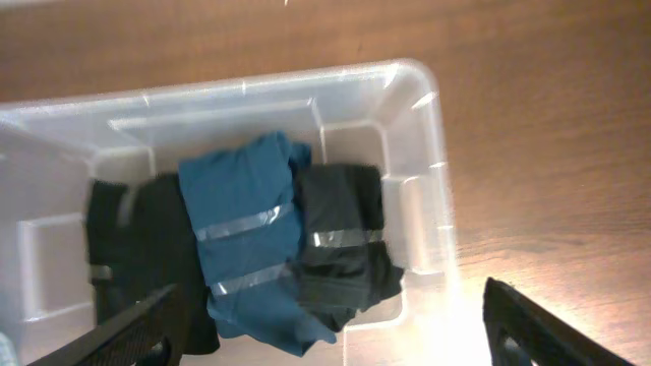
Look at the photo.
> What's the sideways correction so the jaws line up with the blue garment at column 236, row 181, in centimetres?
Left: 8.3 centimetres.
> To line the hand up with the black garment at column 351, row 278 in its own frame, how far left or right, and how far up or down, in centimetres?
Right: 2.6 centimetres; down: 14.4 centimetres.
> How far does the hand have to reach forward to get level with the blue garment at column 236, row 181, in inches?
8.4 inches.
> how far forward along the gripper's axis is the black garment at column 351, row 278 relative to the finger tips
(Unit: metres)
0.177 metres.
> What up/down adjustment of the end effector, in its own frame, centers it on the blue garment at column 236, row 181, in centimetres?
Down: 5.9 centimetres.
